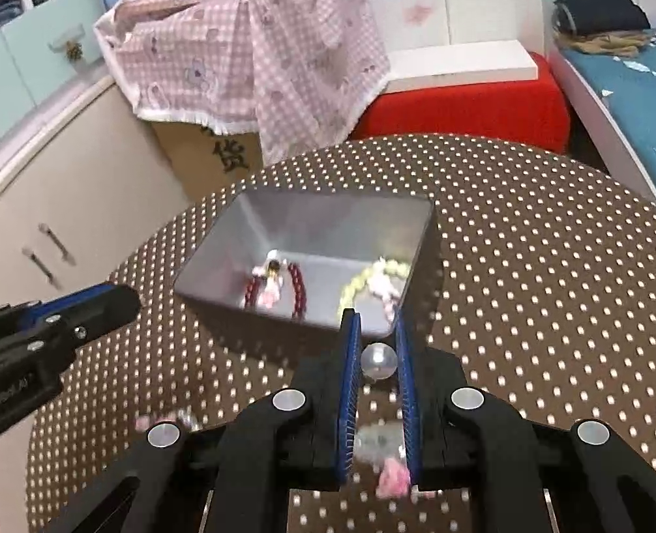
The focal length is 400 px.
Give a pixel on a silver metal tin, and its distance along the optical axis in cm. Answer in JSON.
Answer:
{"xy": [225, 308], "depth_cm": 22.1}

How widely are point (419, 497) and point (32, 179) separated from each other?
929mm

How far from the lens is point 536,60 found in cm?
122.8

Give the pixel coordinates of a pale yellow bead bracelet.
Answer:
(363, 283)

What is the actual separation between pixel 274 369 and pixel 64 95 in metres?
1.04

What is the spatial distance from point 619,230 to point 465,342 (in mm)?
151

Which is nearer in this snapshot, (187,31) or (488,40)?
(187,31)

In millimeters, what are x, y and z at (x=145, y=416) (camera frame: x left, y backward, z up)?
(134, -259, -111)

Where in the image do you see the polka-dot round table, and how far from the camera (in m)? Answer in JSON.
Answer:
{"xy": [577, 314], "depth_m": 0.219}

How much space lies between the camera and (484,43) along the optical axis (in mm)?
1307

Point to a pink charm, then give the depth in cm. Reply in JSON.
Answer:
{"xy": [394, 477], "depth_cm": 18.7}

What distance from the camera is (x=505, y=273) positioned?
0.847 feet

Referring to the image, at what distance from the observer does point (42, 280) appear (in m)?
0.73

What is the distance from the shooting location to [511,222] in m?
0.28

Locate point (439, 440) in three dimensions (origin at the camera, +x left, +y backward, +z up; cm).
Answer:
(-1.9, -6.7, -3.2)

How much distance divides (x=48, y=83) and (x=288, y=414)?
3.729 ft

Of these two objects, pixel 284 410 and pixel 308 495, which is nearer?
pixel 284 410

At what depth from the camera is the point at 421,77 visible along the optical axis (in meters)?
1.22

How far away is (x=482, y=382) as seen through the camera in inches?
8.46

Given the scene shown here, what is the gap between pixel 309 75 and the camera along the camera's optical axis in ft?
3.05

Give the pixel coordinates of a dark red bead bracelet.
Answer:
(297, 283)

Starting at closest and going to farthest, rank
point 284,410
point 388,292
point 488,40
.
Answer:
point 284,410 < point 388,292 < point 488,40
